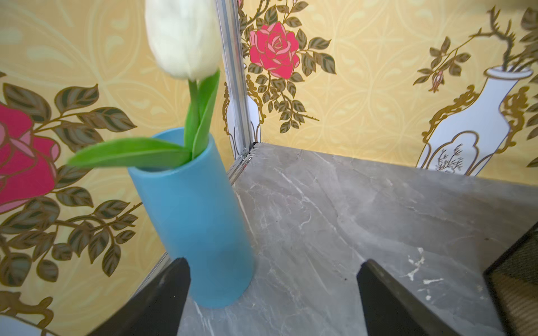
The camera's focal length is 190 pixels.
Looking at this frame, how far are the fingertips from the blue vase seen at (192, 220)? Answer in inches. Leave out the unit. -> 4
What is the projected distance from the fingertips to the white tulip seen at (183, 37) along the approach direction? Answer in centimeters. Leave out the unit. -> 3
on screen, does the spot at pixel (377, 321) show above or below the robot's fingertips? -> below
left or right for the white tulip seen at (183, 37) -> left
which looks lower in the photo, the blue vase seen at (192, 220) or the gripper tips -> the gripper tips
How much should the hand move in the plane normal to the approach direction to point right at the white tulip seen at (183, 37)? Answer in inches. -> 1 left, 4 up
